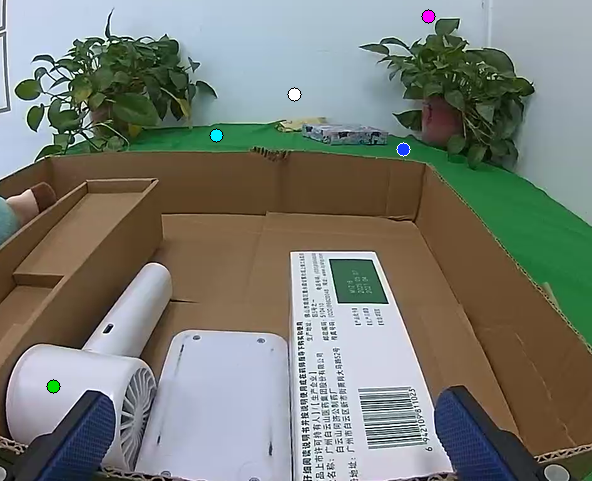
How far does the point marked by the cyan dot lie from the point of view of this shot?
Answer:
103.4 cm
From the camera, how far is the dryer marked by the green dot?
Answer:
12.6 cm
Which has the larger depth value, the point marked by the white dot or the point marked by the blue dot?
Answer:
the point marked by the white dot
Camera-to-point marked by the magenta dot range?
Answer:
103.9 cm
